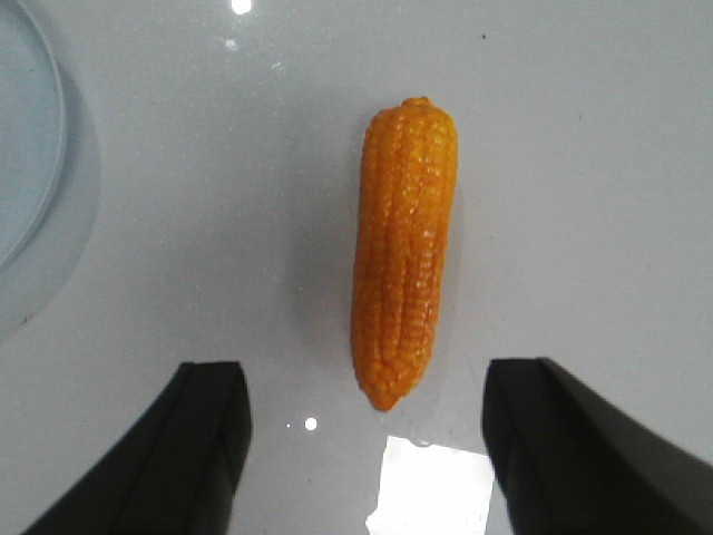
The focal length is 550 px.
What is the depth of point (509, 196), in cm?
27.9
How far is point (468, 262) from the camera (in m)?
0.275
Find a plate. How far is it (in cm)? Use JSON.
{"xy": [33, 127], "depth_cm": 27.9}
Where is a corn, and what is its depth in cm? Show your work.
Position in the image: (409, 155)
Edges: (392, 405), (413, 98)
Apparent size = √((413 − 392)² + (405 − 98)²) = 308 px
Real size ≈ 13.7 cm
Distance from the camera = focal length × real size / apparent size = 550 × 13.7 / 308 = 24.5 cm
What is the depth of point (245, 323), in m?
0.271
